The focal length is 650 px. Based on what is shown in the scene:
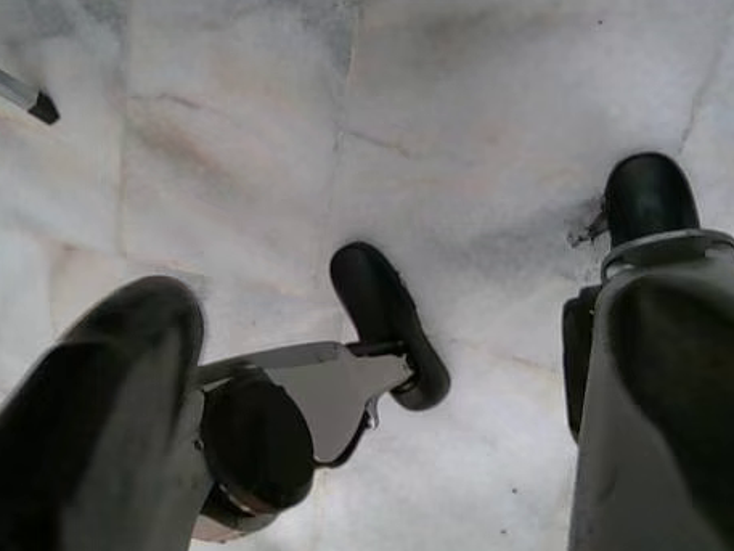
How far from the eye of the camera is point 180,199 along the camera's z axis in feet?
2.454

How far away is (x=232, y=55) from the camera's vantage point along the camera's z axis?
679mm

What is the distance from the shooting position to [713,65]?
1.791 feet

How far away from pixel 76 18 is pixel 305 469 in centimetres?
62.7

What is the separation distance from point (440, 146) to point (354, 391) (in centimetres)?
26.2

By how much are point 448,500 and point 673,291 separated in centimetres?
68.9

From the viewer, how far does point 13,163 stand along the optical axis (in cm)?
82.9

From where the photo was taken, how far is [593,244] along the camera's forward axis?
1.999 ft

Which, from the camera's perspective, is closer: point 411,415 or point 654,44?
point 654,44

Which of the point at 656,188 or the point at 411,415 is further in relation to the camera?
the point at 411,415

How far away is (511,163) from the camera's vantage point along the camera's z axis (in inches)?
24.20

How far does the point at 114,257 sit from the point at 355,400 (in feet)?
1.494

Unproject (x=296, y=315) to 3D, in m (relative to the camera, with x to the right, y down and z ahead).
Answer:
(-0.080, 0.045, 0.732)

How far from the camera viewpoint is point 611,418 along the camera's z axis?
9.0cm

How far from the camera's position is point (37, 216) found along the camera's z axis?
840mm

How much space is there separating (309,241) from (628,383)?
62.6 cm

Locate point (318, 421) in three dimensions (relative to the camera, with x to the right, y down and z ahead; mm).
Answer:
(-34, 103, 459)

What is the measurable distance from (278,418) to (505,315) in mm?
342

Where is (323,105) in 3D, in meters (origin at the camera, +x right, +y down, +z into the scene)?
(-0.044, -0.175, 0.661)

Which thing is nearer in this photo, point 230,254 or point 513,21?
point 513,21

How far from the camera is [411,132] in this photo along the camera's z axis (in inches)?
25.16
